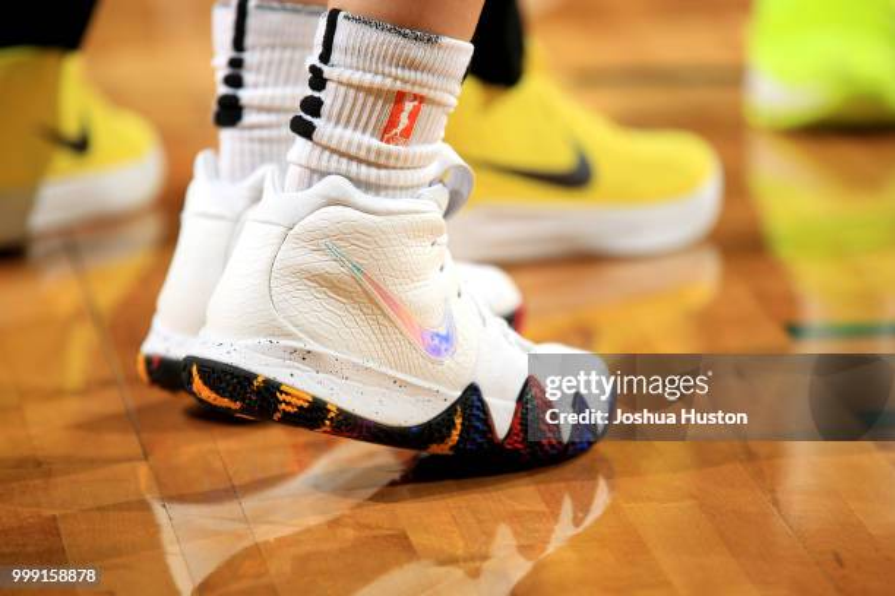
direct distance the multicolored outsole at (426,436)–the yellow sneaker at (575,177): 0.54 meters
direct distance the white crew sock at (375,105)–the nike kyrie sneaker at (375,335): 0.14 meters
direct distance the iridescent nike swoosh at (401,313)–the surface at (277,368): 0.08 meters
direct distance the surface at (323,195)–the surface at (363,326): 0.09 meters
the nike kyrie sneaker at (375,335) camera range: 1.31 meters
